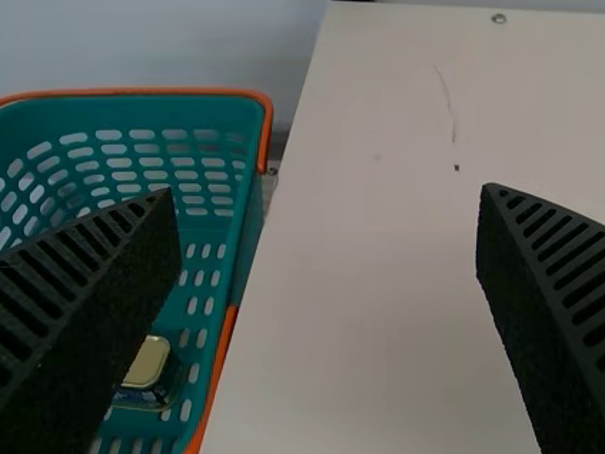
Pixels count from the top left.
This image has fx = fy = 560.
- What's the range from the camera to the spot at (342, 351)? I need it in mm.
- Roughly 321 millimetres.
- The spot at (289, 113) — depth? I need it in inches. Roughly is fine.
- It's 29 inches away.
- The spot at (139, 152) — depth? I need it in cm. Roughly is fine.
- It's about 60 centimetres away.
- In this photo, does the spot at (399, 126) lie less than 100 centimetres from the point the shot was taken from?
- yes
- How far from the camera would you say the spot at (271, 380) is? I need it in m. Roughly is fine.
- It's about 0.32 metres away.
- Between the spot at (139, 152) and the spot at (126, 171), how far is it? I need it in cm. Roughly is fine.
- Around 3 centimetres.
